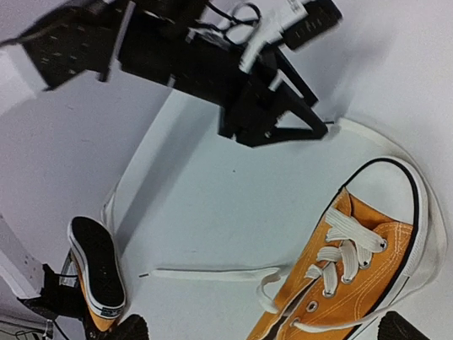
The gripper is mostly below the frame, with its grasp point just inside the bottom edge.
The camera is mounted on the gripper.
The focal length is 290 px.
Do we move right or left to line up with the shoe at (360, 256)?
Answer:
right
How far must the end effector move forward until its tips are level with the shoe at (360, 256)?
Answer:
around 3.5 inches
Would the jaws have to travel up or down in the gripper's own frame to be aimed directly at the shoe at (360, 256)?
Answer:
down
